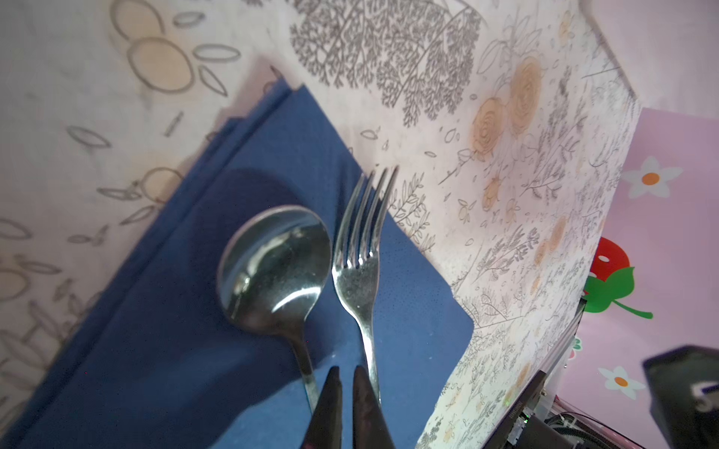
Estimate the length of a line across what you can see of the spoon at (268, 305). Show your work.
True size ≈ 2.8 cm
Opposite edges: (220, 301), (311, 309)
Apparent size = sqrt((311 - 220)^2 + (309 - 301)^2) = 91 px
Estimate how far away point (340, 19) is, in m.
0.07
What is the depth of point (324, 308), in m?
0.10
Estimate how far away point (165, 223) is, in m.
0.06
